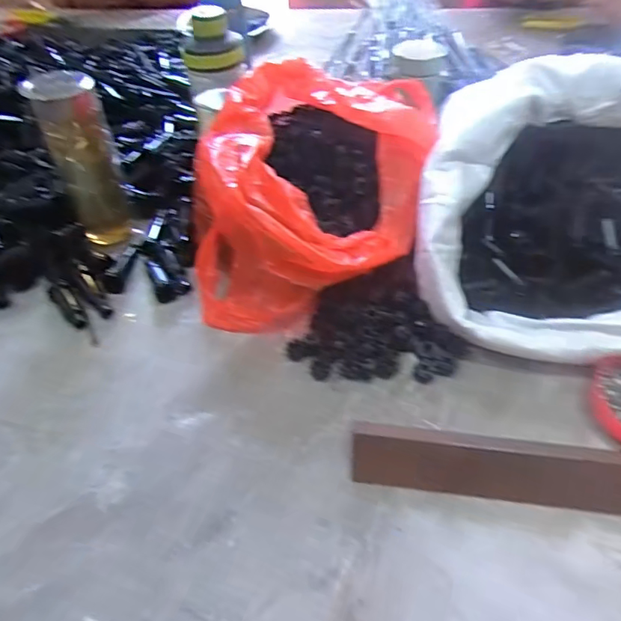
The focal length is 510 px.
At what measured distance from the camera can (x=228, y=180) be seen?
446 millimetres

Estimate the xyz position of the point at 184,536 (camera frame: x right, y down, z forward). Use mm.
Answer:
(-89, 160, 359)

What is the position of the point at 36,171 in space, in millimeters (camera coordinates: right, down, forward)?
(-328, -166, 607)

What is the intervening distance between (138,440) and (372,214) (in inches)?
12.55

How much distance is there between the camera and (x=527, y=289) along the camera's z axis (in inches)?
18.17

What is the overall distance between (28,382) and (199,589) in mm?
250

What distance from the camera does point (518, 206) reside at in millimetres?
525

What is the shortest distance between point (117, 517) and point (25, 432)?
124 mm

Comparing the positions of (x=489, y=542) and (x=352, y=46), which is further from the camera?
(x=352, y=46)

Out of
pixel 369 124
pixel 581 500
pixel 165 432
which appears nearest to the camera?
pixel 581 500

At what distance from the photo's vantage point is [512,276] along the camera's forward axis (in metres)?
0.472

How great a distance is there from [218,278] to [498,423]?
0.283m

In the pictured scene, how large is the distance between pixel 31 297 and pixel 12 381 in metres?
0.103

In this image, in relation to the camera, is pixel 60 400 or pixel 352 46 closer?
pixel 60 400

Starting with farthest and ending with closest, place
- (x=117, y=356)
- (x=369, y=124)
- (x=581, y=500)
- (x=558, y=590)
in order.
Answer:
(x=369, y=124) > (x=117, y=356) > (x=581, y=500) > (x=558, y=590)

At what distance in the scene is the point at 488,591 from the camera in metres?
0.324

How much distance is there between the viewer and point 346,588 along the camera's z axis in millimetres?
331

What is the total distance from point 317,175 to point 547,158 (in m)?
0.248

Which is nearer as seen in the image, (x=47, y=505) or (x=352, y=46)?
(x=47, y=505)

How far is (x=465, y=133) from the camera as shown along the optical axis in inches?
18.04

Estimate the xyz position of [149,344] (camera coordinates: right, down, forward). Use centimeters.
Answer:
(-15.3, 3.2, 48.3)

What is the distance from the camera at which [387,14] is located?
98.9cm

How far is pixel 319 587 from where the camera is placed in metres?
0.333
